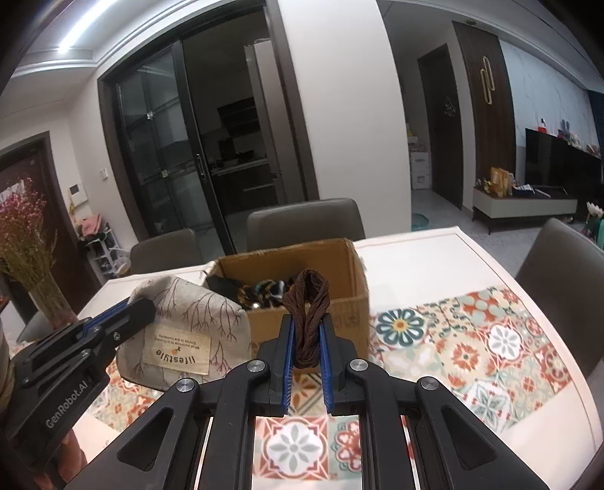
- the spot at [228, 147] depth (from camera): 336.4 cm
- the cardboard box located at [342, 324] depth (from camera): 26.5 cm
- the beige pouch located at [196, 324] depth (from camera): 13.5 cm
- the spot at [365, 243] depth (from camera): 65.1 cm
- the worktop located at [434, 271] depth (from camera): 48.3 cm
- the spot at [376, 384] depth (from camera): 6.7 cm
